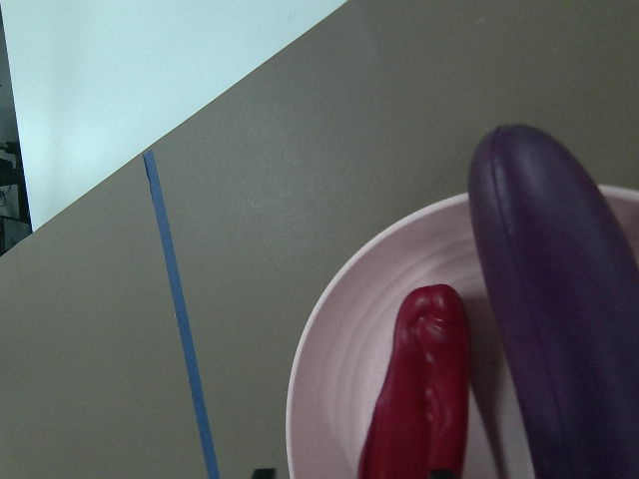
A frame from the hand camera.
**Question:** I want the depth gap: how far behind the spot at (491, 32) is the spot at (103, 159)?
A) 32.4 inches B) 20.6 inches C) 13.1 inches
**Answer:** C

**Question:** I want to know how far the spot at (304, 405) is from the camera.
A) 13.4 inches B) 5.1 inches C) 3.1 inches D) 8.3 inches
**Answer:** D

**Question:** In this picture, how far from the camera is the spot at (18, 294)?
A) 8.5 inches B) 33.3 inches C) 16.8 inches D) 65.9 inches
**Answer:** C

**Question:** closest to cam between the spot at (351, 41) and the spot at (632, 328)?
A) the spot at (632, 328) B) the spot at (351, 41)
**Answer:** A

